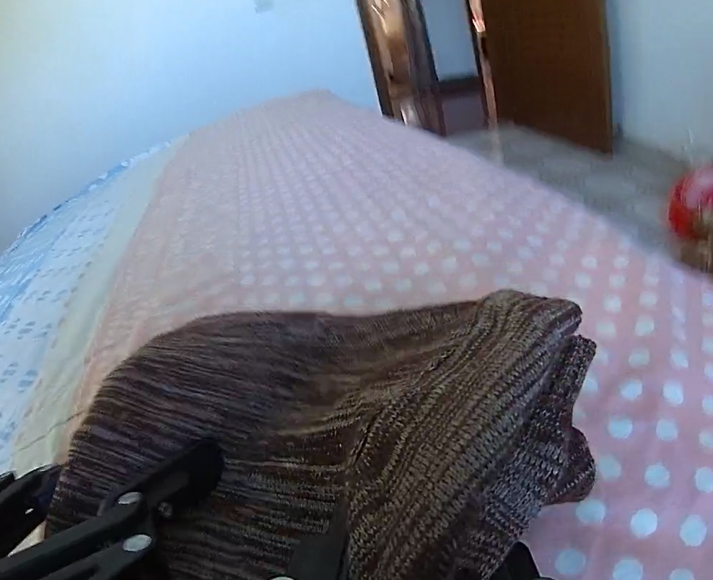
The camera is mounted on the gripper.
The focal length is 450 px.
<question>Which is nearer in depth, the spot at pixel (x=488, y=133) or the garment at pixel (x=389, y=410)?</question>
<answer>The garment at pixel (x=389, y=410) is the nearer one.</answer>
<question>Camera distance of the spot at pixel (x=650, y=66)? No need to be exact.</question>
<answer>The camera is 145 centimeters from the spot at pixel (x=650, y=66).</answer>
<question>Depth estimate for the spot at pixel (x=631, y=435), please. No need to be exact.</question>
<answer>14 centimeters, roughly.</answer>
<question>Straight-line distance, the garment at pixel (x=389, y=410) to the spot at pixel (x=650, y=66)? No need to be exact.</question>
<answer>About 210 centimeters, straight-line.</answer>
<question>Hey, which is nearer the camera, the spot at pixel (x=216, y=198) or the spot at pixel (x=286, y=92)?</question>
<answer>The closer one is the spot at pixel (x=216, y=198).</answer>
